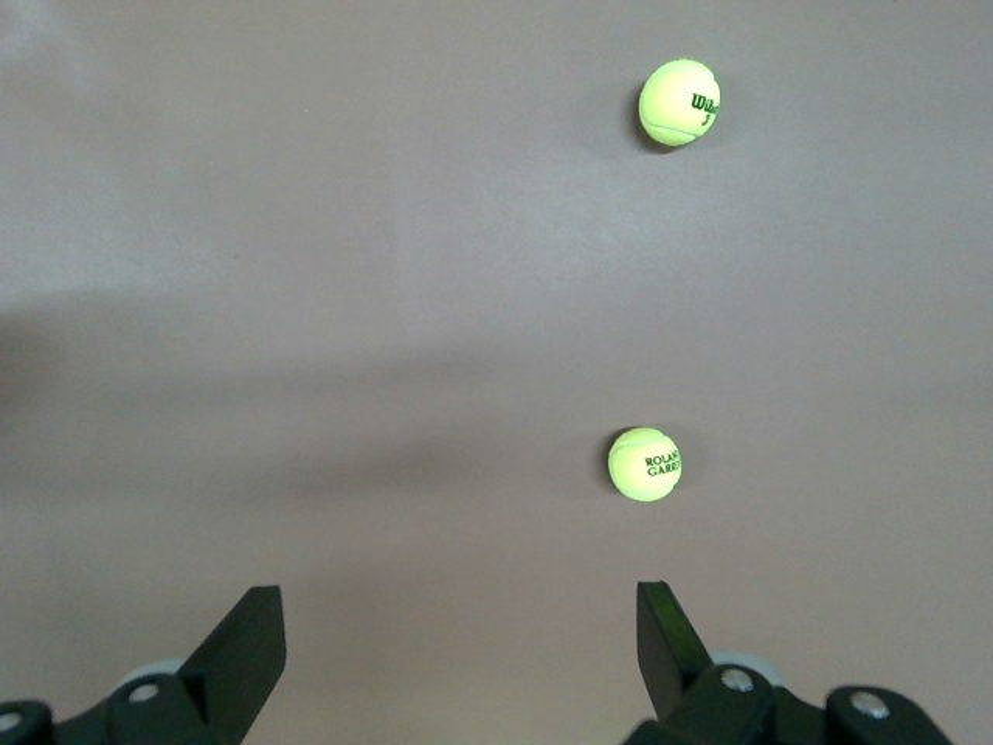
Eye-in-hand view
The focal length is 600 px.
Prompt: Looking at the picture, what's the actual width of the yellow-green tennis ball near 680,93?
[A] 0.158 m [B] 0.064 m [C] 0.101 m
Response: B

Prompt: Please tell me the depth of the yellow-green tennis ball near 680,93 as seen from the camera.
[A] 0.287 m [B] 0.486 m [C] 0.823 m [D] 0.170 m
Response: B

